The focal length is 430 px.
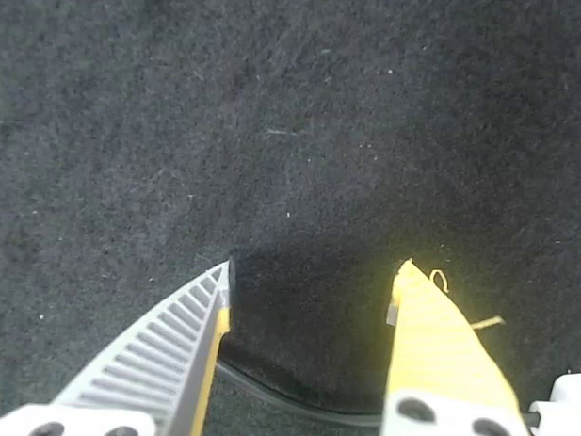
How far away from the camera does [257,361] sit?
0.134m

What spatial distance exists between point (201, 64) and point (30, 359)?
10.1 cm

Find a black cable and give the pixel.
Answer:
(279,395)

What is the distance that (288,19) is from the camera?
0.113 m

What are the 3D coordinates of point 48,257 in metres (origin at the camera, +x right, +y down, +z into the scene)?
(-0.070, 0.011, 0.122)

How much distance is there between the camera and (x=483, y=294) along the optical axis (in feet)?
0.446

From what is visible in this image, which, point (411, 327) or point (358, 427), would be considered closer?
point (411, 327)

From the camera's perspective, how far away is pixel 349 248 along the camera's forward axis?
0.423ft

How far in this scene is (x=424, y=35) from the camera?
11.8cm

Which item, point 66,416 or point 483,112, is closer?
point 66,416

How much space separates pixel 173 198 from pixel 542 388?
0.135 metres

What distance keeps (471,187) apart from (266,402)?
0.092 meters

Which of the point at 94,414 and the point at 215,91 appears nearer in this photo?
the point at 94,414

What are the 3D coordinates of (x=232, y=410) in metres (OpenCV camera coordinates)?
(-0.019, 0.062, 0.138)

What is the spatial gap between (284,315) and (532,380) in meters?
0.086

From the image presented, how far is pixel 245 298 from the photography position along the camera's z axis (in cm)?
13.0

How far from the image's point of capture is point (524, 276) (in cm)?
13.6

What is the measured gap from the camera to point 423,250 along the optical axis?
131 millimetres
